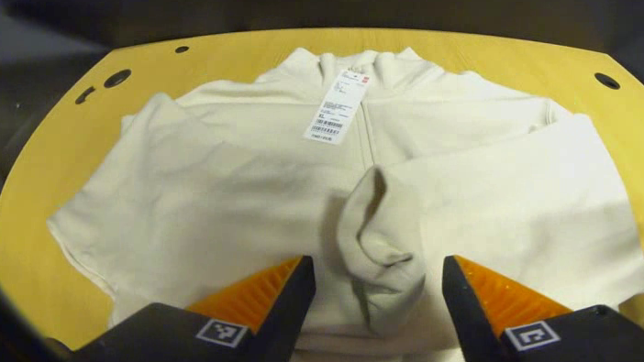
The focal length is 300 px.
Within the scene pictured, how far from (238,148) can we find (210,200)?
0.061 metres

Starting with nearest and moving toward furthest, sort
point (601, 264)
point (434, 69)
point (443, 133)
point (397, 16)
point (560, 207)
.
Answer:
point (601, 264)
point (560, 207)
point (443, 133)
point (434, 69)
point (397, 16)

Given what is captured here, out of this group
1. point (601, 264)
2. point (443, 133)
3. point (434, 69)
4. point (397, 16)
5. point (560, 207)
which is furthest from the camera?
point (397, 16)

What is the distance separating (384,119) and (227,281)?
0.202 meters

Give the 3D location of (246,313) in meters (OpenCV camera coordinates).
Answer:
(-0.030, 0.056, 0.096)

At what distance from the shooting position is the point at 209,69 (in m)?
0.384

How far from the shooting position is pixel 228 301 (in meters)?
0.105

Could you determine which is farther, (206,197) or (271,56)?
(271,56)

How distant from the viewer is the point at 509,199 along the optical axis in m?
0.184

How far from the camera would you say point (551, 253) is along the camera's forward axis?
0.153 metres

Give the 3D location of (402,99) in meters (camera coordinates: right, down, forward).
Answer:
(0.079, -0.092, 0.273)

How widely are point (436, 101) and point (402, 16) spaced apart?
0.686 feet

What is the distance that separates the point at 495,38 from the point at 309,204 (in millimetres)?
435

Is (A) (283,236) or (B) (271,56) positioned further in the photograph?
(B) (271,56)

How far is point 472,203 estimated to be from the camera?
0.187m

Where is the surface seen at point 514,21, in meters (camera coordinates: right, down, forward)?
(0.299, -0.284, 0.327)

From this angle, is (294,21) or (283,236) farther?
(294,21)

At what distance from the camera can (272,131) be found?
26.6cm

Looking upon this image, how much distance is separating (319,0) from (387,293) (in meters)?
0.415

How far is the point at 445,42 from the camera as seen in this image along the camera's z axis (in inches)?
14.03

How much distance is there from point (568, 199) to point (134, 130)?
1.365 feet

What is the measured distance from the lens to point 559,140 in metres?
0.204

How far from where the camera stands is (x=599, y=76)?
289 mm
